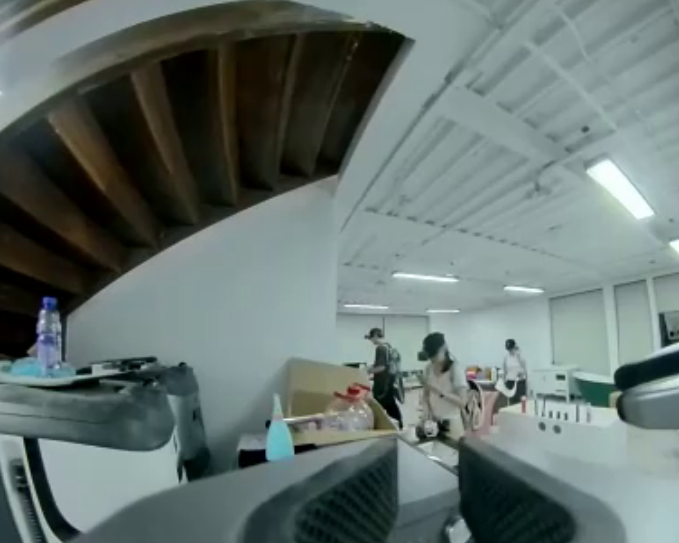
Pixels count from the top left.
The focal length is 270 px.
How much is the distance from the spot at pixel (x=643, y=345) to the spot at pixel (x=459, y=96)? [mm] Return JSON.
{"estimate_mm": 5571}
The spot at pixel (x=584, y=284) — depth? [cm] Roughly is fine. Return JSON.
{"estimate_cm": 399}
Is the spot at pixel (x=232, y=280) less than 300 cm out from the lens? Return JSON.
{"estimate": true}
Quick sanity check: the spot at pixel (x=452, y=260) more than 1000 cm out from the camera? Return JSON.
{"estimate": false}
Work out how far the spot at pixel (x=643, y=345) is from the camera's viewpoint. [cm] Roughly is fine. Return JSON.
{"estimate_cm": 283}
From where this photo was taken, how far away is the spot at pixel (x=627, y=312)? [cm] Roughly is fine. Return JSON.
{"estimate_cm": 325}
